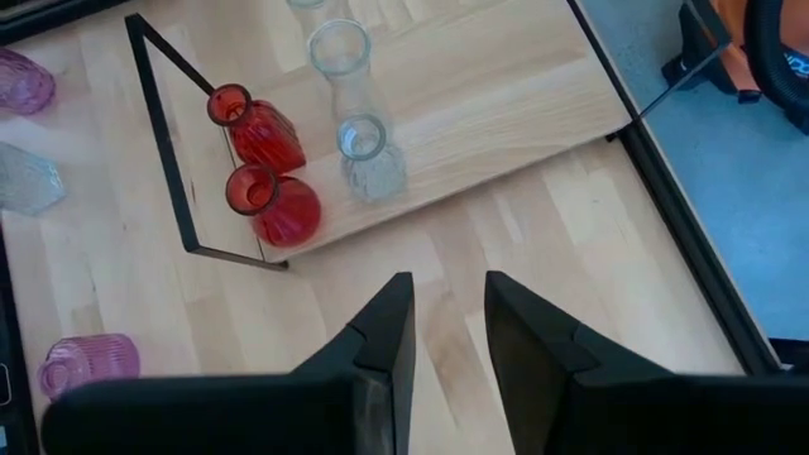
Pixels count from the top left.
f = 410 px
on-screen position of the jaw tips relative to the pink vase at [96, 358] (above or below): above
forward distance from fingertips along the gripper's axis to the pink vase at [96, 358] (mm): 227
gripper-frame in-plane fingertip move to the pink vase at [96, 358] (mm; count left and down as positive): [308, 201]
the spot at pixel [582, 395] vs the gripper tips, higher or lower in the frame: lower
